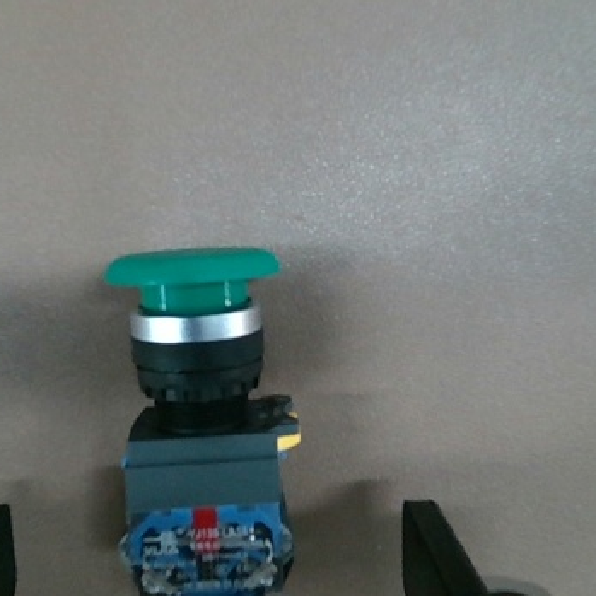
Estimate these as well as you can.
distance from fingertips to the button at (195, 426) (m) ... 0.036
